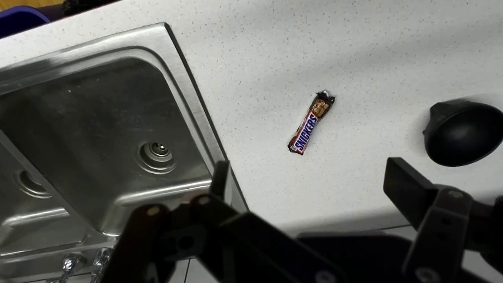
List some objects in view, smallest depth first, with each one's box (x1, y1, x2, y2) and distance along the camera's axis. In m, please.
snickers bar: [288, 90, 335, 155], 0.491 m
black bowl: [423, 101, 503, 167], 0.509 m
stainless steel sink: [0, 24, 225, 282], 0.709 m
chrome faucet: [45, 254, 86, 283], 0.791 m

